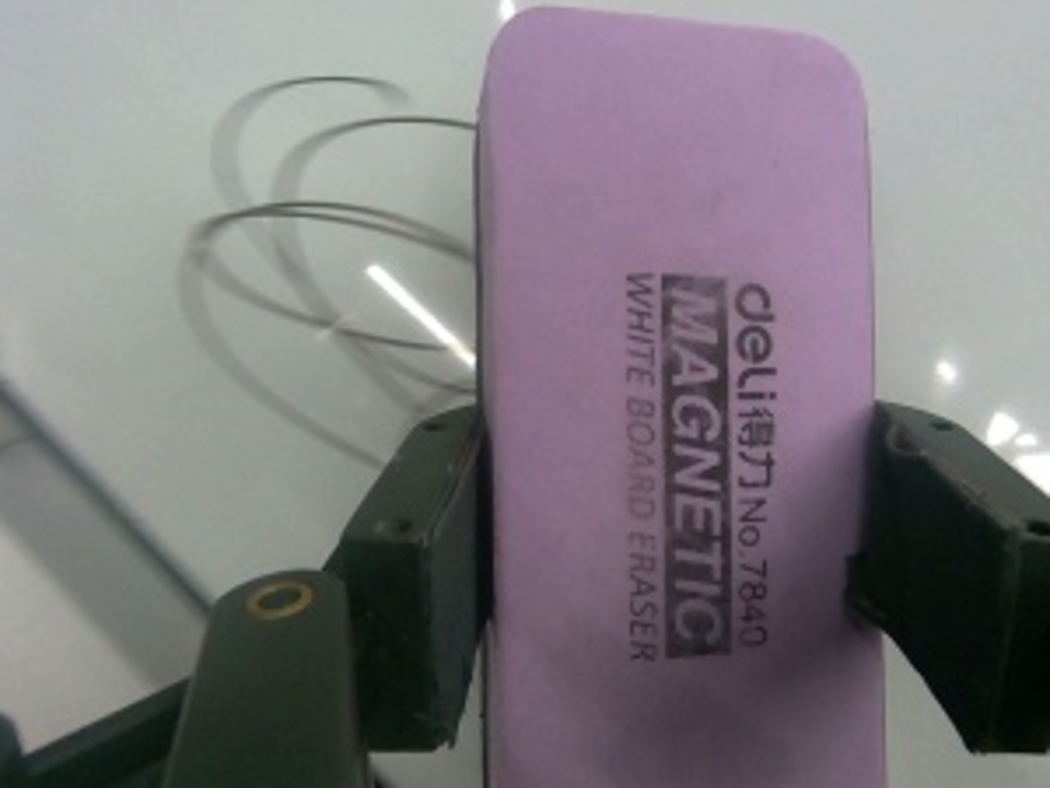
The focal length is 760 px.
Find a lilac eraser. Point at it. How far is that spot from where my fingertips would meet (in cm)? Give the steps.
Where the fingertips would meet: at (671, 464), depth ≈ 11.2 cm
Lilac eraser: at (677, 330), depth ≈ 8.6 cm
Ahead = object depth − fingertip depth = 8.6 − 11.2 = -2.6 cm
Right of the fingertips ≈ -0.1 cm
Down from the fingertips ≈ -1.7 cm
Distance = √(ahead² + right² + down²) = √((-2.6)² + (-0.1)² + (-1.7)²) = 3.1 cm
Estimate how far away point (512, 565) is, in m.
0.086
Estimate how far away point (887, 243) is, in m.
0.124
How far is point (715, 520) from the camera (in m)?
0.088
